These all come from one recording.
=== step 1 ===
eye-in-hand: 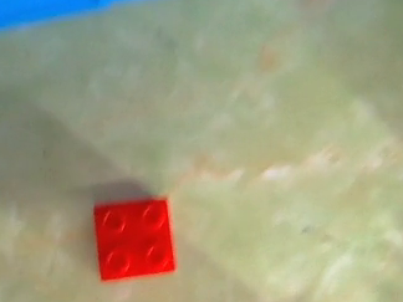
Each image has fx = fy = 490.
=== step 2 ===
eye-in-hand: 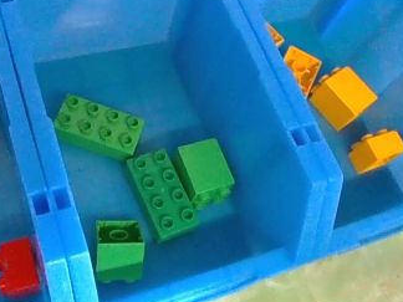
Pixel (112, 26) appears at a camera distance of 15 inches.
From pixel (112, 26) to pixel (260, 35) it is 5 inches.
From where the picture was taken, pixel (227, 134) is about 15 inches away.
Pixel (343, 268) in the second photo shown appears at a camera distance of 15 inches.
